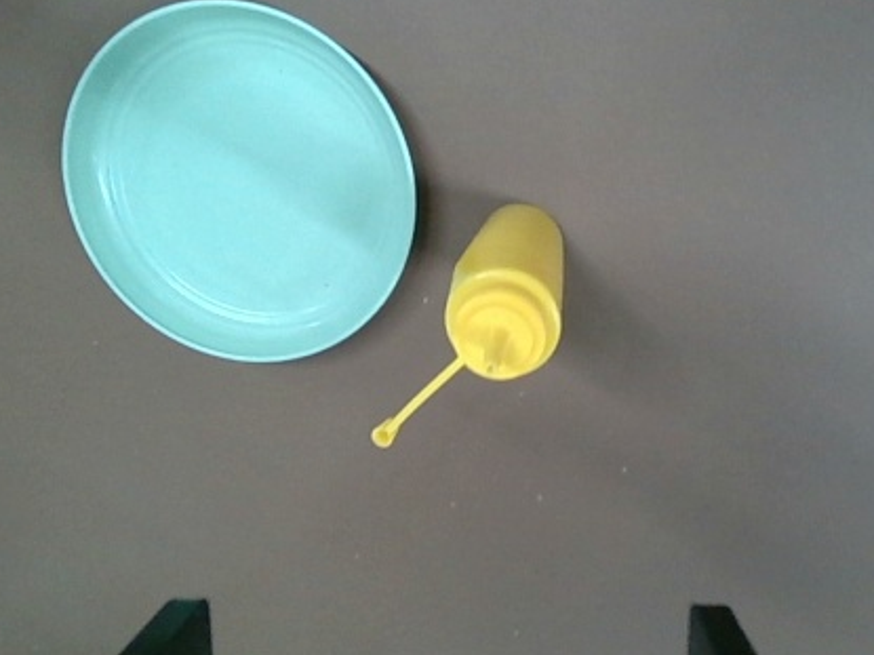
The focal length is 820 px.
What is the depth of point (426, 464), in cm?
52.3
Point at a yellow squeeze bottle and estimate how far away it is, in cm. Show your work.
Position in the image: (502, 310)
Endpoints: (445, 320), (537, 366)
Span in pixels = sqrt((537 - 445)**2 + (366 - 320)**2) = 103 px
Actual span ~ 4.2 cm
Depth = focal length * actual span / span in pixels = 820 * 4.2 / 103 = 33.4 cm
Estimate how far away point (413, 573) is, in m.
0.553
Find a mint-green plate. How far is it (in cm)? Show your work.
Position in the image: (236, 163)
Endpoints: (104, 46), (371, 313)
Span in pixels = sqrt((371 - 104)**2 + (313 - 46)**2) = 378 px
Actual span ~ 19.8 cm
Depth = focal length * actual span / span in pixels = 820 * 19.8 / 378 = 43.0 cm
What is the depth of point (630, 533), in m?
0.525
